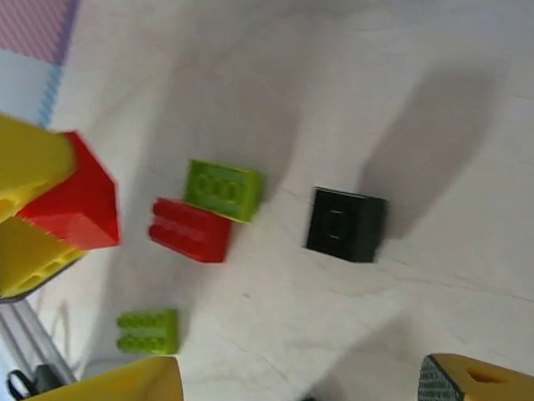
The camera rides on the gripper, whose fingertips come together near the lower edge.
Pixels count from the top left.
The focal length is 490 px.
Is the fingertip distance to the black cube located at x=346, y=222 shorter than 27 centimetres?
Yes.
What lateral correction lines the TCP up with the red lego located at x=184, y=228 (centimeters)? A rough figure will do.
Left: 7 centimetres.
Quick check: fingertips to the red lego located at x=184, y=228, along the approach axis, how far (centimeters)? A rough figure will do.
21 centimetres.
